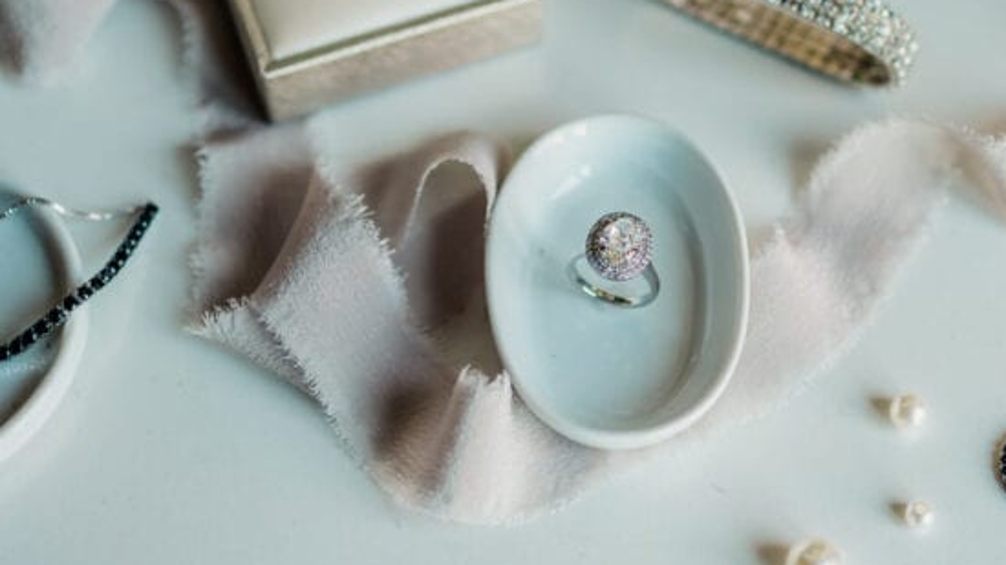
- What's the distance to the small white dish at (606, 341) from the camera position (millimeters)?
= 538
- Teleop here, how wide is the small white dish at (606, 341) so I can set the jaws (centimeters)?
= 4.9
